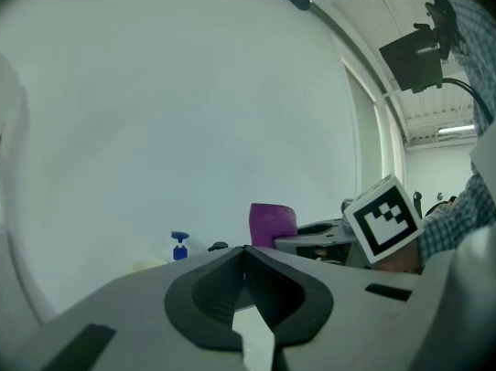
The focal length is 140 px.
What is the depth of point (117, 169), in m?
0.267
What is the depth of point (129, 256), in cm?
26.1
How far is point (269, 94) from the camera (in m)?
0.454
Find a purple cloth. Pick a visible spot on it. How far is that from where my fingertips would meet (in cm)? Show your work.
Where the fingertips would meet: pixel (247, 238), depth ~ 11.0 cm
Purple cloth: pixel (270, 221), depth ~ 22.0 cm
Forward = object depth - fingertip depth = 22.0 - 11.0 = 11.0 cm
Right of the fingertips ~ 4.6 cm
Down from the fingertips ~ 2.4 cm
Total distance = sqrt(forward**2 + right**2 + down**2) = sqrt(11.0**2 + 4.6**2 + 2.4**2) = 12.2 cm
